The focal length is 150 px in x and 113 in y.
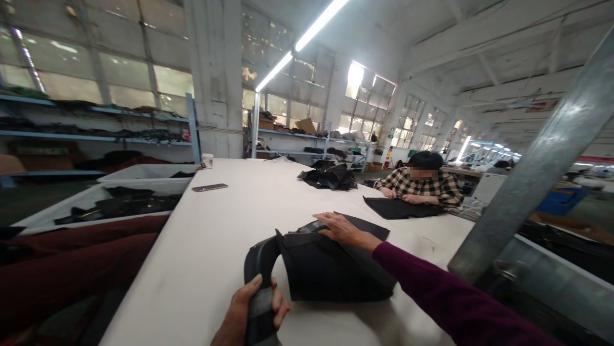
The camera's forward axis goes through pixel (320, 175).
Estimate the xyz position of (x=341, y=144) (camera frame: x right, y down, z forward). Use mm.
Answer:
(753, -1471, 5302)

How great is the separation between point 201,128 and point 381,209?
4083 millimetres

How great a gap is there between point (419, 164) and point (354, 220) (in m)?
0.692

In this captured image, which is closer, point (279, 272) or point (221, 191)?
point (279, 272)

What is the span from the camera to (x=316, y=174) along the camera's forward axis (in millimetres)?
1153

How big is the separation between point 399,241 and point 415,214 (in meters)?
0.349

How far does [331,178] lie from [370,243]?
80.8 cm

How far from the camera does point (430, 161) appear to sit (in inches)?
37.61

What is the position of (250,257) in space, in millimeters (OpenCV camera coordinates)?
(-128, 197, 271)

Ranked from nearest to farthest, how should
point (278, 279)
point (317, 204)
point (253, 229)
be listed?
point (278, 279) < point (253, 229) < point (317, 204)

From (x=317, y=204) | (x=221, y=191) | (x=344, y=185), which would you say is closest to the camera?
(x=317, y=204)

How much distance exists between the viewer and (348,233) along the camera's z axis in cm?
33.8

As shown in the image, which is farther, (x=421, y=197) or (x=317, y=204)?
(x=421, y=197)

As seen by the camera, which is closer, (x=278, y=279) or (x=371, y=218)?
(x=278, y=279)

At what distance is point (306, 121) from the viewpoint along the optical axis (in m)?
3.703

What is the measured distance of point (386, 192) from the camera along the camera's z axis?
1067 millimetres

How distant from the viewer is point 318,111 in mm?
4452

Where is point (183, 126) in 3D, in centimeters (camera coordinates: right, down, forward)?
(-311.2, -150.3, 338.6)

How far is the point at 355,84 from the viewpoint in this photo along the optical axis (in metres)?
4.474

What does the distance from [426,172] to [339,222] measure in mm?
903

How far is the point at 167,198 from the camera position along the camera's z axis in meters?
1.203

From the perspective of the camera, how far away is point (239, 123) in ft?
11.531

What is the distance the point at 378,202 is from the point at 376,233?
0.350 m
